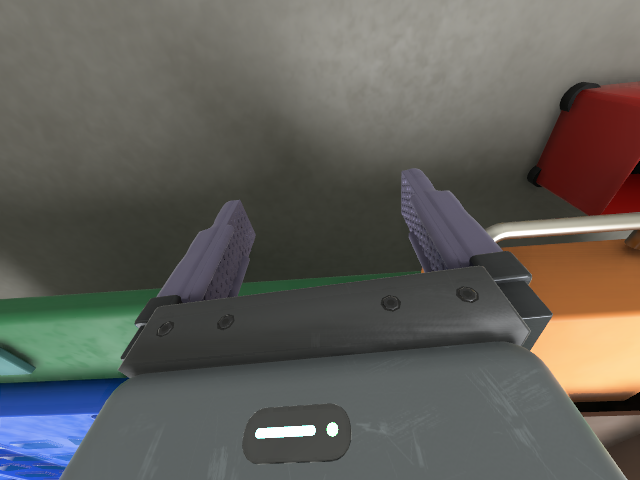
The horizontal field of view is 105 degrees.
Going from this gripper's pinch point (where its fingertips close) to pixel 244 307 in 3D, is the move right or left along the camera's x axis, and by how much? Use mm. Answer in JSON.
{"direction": "left", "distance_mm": 22}

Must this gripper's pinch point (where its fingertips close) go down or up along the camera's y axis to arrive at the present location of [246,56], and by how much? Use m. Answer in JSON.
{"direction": "up", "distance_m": 0.533}

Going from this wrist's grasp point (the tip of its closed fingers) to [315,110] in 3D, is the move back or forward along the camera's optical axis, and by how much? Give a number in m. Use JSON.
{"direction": "forward", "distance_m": 0.685}

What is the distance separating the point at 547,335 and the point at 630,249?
104mm

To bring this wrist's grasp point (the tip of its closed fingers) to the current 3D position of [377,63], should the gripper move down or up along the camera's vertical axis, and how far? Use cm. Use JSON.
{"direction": "up", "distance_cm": 51.9}

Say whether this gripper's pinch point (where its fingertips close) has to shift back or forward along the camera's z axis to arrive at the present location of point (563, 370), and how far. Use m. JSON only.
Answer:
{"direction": "forward", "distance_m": 0.034}

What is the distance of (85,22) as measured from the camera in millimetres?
699

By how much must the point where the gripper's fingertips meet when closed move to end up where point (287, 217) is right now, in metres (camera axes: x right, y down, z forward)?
(-0.146, -0.079, 0.950)

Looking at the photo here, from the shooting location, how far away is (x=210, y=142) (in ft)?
2.959

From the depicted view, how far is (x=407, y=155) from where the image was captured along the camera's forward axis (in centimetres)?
93.1

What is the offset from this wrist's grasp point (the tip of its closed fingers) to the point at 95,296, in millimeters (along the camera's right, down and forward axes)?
(-343, 107, 223)

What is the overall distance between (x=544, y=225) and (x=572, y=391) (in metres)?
0.160

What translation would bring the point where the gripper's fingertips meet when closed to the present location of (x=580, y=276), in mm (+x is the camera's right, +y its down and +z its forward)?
(176, 46, 16)

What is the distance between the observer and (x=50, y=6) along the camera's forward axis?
0.678m

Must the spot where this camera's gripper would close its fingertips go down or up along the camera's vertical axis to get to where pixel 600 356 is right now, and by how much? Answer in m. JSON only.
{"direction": "down", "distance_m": 0.103}

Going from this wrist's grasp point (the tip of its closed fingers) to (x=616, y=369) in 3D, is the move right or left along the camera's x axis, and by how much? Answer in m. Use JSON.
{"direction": "right", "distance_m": 0.221}

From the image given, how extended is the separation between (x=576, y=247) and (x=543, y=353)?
8.6cm

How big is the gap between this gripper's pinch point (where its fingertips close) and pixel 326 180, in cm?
86.9

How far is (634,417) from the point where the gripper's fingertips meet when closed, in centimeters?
30.6

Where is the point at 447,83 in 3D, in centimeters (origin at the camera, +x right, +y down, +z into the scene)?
(40.7, -49.9, 78.8)
